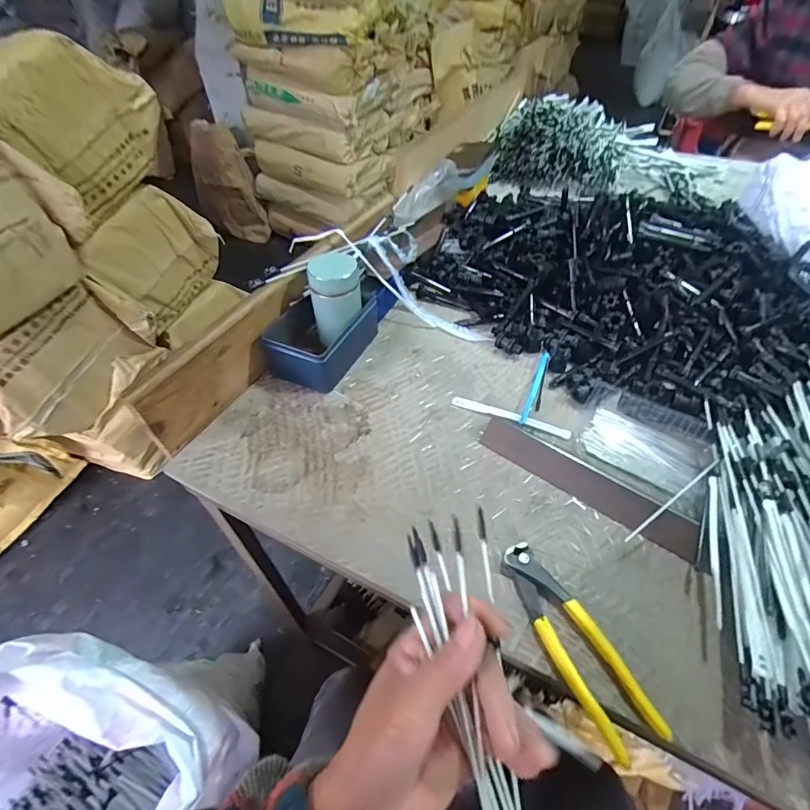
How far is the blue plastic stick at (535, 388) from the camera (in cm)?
55.5
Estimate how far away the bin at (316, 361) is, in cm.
59.5
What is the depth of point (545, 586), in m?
0.352
